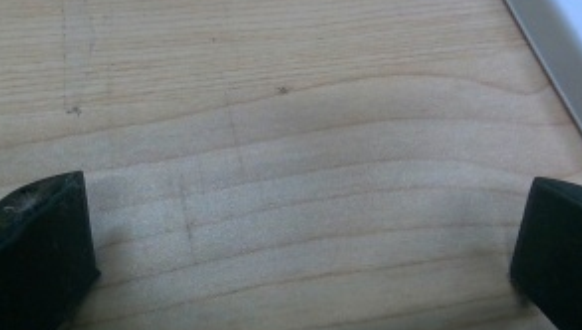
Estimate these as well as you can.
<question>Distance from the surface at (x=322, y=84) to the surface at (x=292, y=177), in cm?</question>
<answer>2.9</answer>
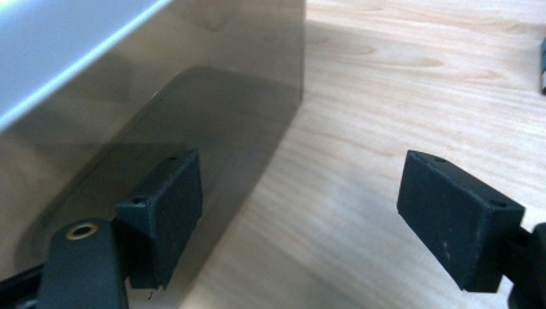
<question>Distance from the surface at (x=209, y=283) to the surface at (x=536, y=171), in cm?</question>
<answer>17.9</answer>
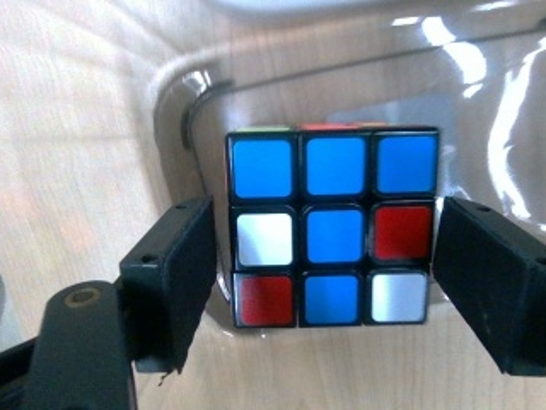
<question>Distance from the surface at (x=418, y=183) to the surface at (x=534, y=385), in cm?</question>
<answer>17.1</answer>
